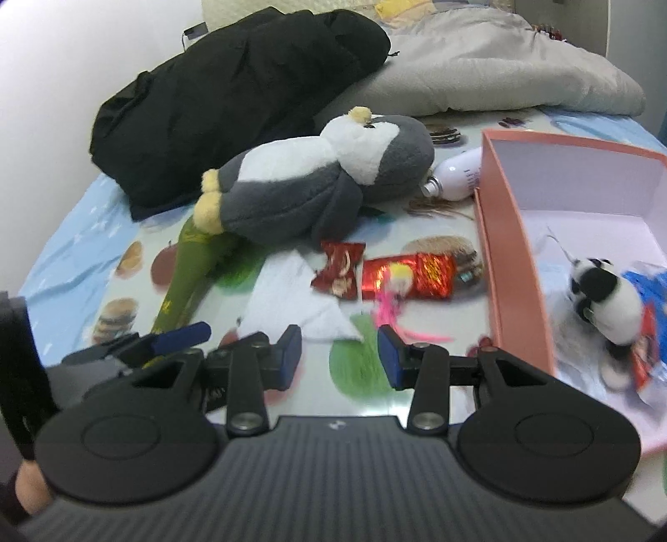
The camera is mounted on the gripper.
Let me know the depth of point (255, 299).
0.349 m
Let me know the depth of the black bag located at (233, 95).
0.470 m
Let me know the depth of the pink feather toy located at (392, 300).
0.311 m
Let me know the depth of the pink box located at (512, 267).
0.222 m
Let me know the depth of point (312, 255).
0.386 m
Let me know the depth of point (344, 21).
0.419 m
